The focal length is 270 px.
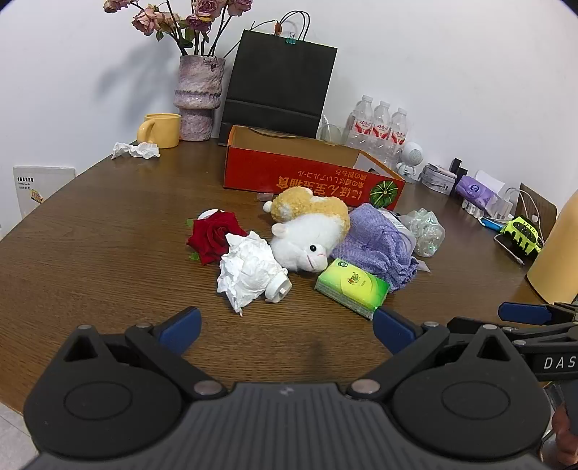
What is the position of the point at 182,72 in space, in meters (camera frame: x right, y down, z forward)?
(-0.270, -0.438, 0.556)

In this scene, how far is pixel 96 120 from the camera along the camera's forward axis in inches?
26.53

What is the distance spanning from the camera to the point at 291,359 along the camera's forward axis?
191mm

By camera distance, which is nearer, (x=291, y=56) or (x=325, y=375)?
(x=325, y=375)

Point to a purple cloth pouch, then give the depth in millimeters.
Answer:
(379, 242), 299 millimeters

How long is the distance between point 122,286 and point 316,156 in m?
0.55

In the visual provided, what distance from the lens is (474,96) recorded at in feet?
2.34

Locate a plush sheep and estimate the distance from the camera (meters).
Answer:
[307,231], 0.270 meters

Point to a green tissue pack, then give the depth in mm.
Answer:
(352, 286), 249 mm

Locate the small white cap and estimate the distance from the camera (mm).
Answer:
(278, 286), 226 mm

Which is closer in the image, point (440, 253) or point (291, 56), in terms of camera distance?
point (440, 253)

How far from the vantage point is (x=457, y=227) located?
1.833ft

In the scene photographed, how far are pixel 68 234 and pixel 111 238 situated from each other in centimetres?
6.5

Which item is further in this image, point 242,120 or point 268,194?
point 242,120

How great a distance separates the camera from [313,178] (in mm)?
438

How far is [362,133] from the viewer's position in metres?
0.74

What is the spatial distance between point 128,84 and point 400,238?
2.865ft

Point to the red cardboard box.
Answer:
[310,173]

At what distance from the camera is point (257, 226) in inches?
13.74

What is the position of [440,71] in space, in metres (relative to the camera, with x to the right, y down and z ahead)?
(0.521, -0.583, 0.671)

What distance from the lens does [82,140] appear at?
2.295 feet

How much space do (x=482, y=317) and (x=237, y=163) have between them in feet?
1.38

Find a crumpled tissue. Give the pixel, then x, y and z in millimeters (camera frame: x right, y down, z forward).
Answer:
[247,268], at (-33, 22, 226)
